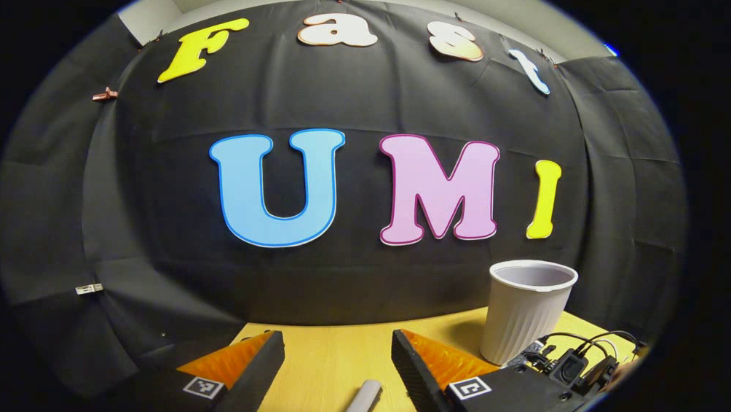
Operator: Please tell me the depth of point (520, 167) as seen from the camera. Answer in inches. Roughly is fine.
Robot: about 24 in
Operator: Where along the depth axis is point (157, 340), counting from the camera? Answer in inches. Roughly is fine.
Robot: about 16 in
Operator: From the camera, how far is point (418, 279)? Answer in inches. Roughly is fine.
Robot: about 24 in
